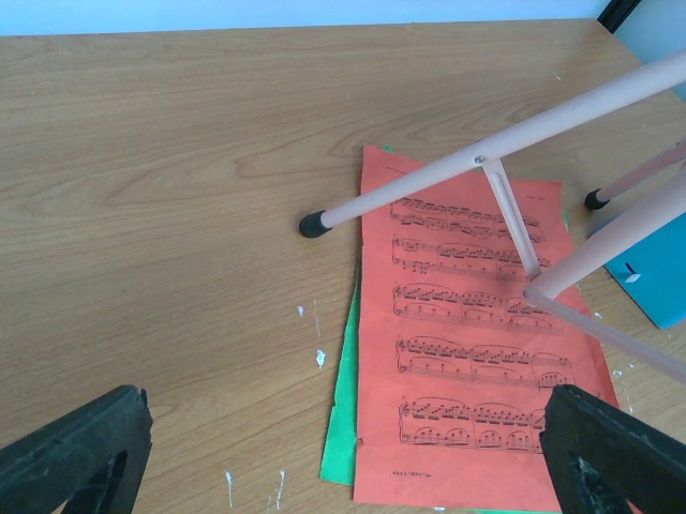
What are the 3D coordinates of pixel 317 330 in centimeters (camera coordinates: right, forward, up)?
(-1.6, 30.7, -5.3)

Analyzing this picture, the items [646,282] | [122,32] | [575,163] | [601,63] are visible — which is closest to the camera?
[646,282]

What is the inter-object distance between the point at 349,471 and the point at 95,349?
0.588 feet

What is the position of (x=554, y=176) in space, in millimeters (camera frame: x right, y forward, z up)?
(240, 464, 92)

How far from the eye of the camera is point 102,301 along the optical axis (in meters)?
0.282

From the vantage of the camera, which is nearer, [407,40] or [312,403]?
[312,403]

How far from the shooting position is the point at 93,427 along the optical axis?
0.243ft

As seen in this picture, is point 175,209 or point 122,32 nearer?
point 175,209

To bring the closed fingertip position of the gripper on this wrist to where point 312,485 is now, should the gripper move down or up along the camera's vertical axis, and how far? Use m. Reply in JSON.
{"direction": "down", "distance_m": 0.105}

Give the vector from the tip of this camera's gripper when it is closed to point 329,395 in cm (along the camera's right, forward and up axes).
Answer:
(-0.8, 19.0, -5.9)

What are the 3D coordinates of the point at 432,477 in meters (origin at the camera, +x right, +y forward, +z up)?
(0.060, 0.270, -0.142)

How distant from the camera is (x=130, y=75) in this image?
0.392m

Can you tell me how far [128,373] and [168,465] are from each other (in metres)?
0.062

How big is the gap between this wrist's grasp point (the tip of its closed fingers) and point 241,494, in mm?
191

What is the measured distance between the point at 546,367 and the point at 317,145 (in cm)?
27.9

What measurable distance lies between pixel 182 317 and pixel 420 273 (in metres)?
0.189

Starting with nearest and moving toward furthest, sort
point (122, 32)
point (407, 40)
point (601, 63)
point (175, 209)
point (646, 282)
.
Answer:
point (175, 209) < point (646, 282) < point (122, 32) < point (407, 40) < point (601, 63)

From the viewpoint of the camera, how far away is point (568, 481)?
0.083 meters

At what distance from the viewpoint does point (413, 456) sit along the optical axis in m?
0.274

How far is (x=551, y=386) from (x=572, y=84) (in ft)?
1.482

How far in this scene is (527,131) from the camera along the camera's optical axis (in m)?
0.219

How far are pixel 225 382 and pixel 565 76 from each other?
60.2 cm

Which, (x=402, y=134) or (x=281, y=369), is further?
(x=402, y=134)

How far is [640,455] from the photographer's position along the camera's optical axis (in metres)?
0.064

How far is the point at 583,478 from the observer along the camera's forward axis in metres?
0.080

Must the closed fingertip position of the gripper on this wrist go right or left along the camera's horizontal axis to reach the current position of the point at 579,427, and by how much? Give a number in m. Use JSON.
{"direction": "right", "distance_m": 0.045}

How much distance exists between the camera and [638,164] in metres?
0.514
